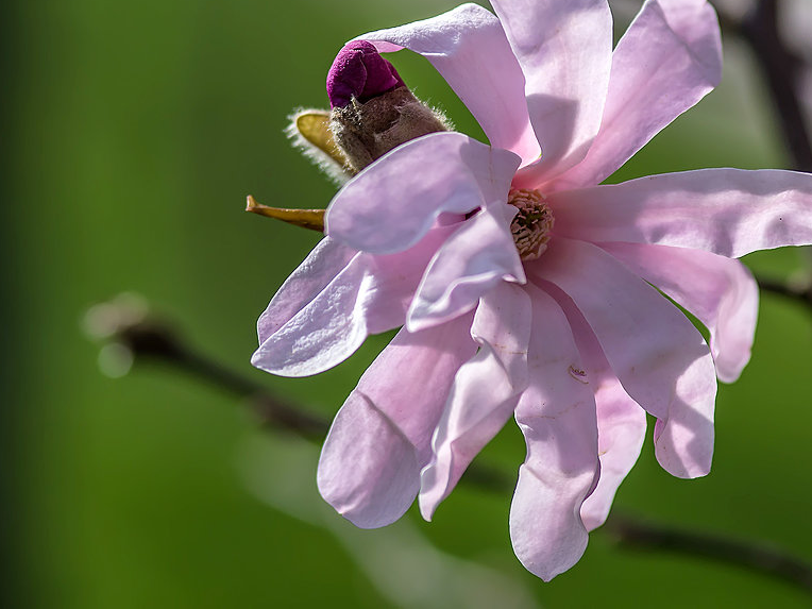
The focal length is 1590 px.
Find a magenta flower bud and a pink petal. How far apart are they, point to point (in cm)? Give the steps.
Magenta flower bud: at (359, 74), depth ≈ 25.4 cm
Pink petal: at (722, 208), depth ≈ 25.0 cm
Gap across the image ≈ 6.1 cm
Depth gap = 25.4 - 25.0 = 0.4 cm
Total distance = √(gap across the image² + depth gap²) = √(6.1² + 0.4²) = 6.1 cm
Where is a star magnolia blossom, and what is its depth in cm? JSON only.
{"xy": [543, 257], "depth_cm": 26.6}
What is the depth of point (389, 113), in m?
0.26
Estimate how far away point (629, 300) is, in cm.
25.3
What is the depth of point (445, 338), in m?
0.26
